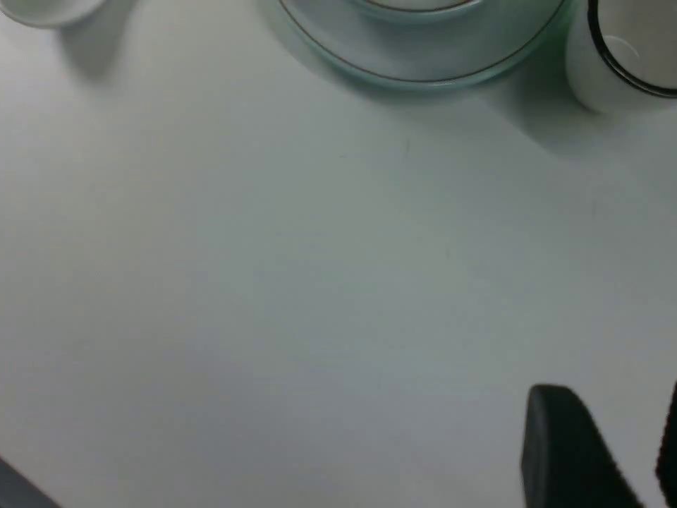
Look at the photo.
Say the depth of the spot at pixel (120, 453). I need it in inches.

13.7 inches

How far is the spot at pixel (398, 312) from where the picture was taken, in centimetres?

35.3 centimetres

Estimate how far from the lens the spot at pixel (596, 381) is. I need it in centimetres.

34.8 centimetres

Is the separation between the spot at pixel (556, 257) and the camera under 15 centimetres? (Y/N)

N

